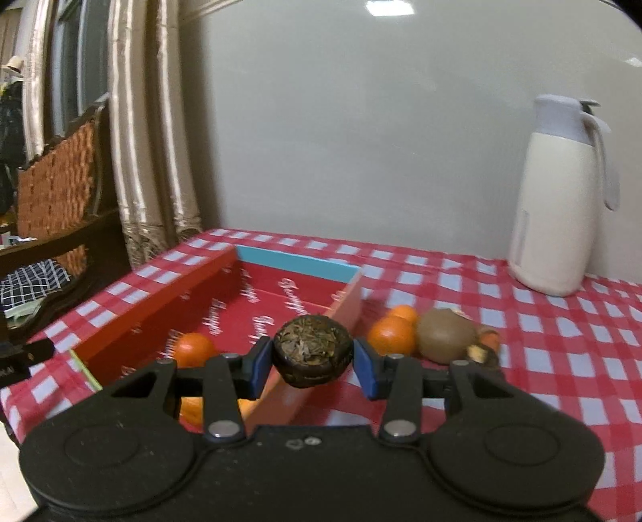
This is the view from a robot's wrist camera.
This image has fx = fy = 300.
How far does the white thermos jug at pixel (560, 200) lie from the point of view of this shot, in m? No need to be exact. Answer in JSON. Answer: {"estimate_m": 0.26}
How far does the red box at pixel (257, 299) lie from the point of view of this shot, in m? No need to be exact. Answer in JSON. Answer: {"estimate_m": 0.36}
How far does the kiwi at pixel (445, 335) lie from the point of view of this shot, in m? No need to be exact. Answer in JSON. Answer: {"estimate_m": 0.23}
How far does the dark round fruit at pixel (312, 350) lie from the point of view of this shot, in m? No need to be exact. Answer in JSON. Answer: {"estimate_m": 0.12}
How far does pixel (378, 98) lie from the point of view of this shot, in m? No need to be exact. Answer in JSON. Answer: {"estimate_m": 0.43}
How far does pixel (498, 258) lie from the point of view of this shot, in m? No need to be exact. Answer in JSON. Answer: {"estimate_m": 0.45}
